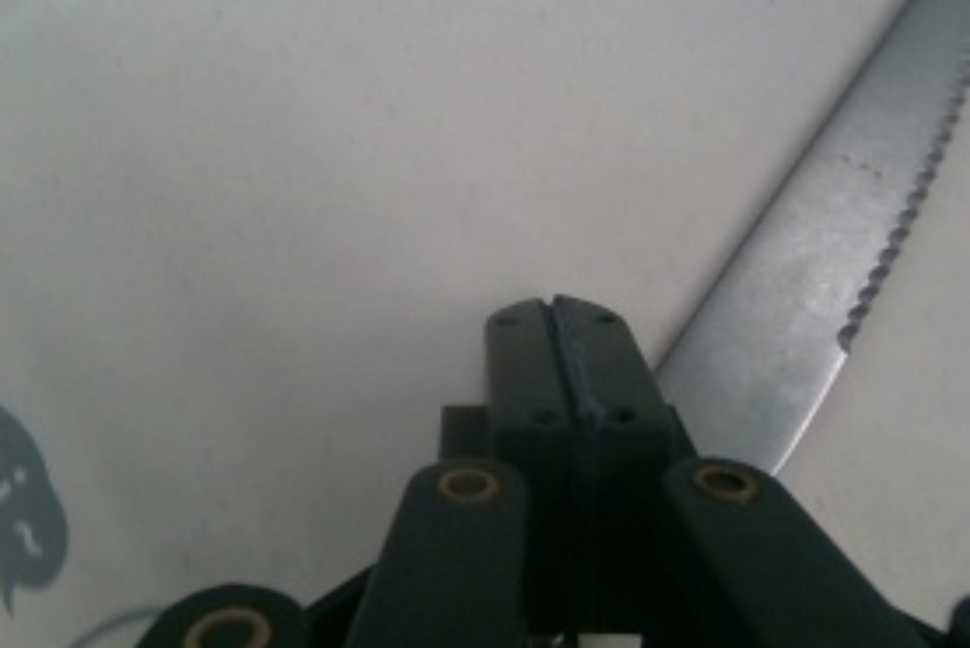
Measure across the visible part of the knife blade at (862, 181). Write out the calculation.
Physical span ~ 1.8 cm
Edges: (807, 148), (915, 213)
Apparent span = sqrt((915 - 807)**2 + (213 - 148)**2) = 126 px
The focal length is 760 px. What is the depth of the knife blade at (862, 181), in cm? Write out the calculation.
Depth = focal length * physical span / apparent span = 760 * 1.8 / 126 = 10.9 cm
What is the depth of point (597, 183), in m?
0.115
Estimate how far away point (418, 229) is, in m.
0.116
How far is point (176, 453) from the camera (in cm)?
11.5
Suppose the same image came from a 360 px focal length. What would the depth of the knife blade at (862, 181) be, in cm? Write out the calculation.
Depth = focal length * physical span / apparent span = 360 * 1.8 / 126 = 5.1 cm
